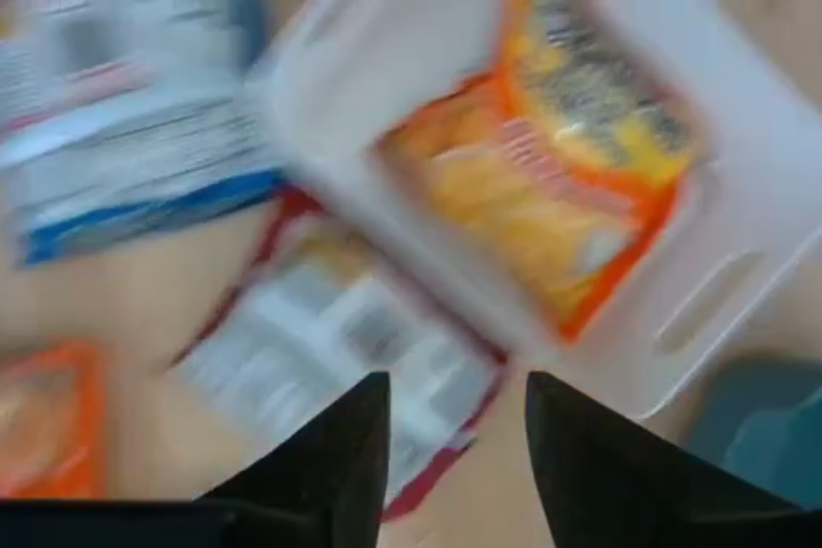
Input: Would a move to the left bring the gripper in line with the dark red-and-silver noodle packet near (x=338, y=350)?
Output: yes
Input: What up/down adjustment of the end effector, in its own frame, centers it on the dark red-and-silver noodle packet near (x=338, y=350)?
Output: down: 4.9 cm
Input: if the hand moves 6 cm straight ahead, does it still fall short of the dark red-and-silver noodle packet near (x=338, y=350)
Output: yes
